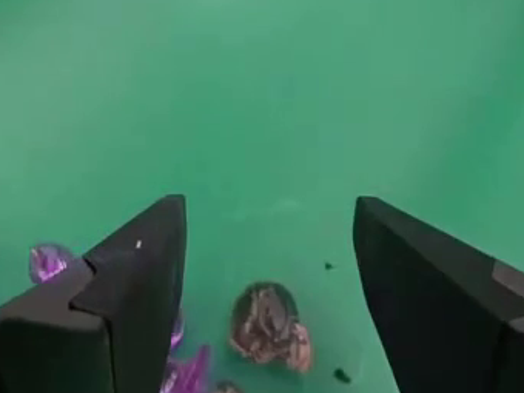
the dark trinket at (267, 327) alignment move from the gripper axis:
Right 1 mm, then down 45 mm.
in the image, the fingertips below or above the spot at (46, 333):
Above.
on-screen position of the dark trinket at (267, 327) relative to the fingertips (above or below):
Below.
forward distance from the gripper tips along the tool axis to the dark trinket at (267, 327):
16 mm.
